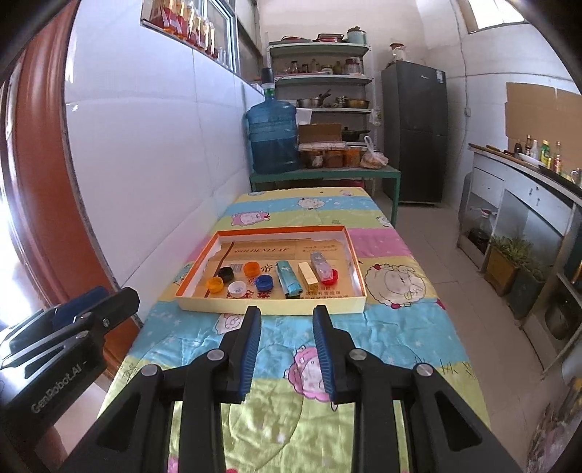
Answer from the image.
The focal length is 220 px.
Input: At what distance from the camera does point [407, 224] appear?
Output: Roughly 168.3 cm.
Input: need distance point [218, 358] to point [180, 214]
Output: Roughly 47.9 cm.
Input: Judging from the image, how far is point [172, 137] from point [266, 374]?
Output: Roughly 51.1 cm.
